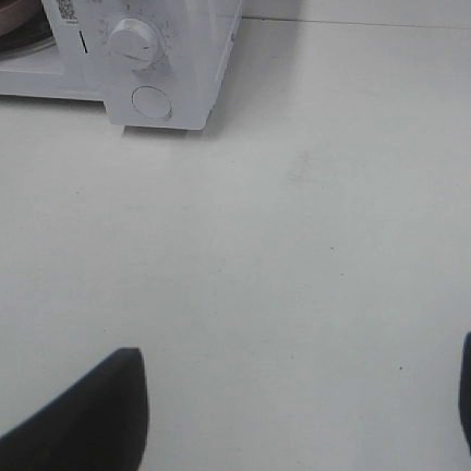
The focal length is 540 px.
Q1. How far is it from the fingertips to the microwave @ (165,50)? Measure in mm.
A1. 404 mm

